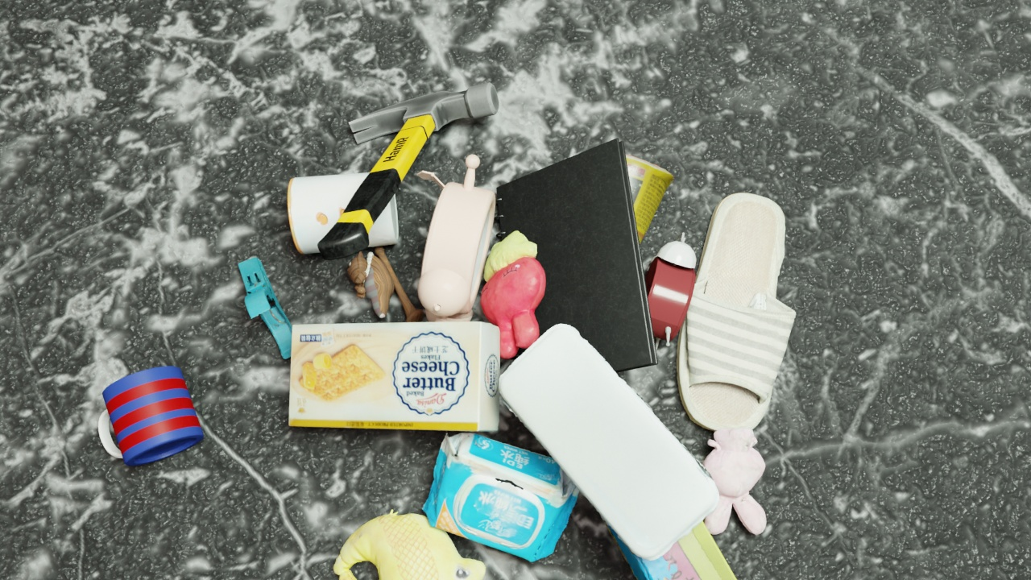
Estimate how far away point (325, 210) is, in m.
0.757
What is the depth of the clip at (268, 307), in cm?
78.6
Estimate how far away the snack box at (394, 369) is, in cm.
73.3
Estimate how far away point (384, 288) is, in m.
0.780
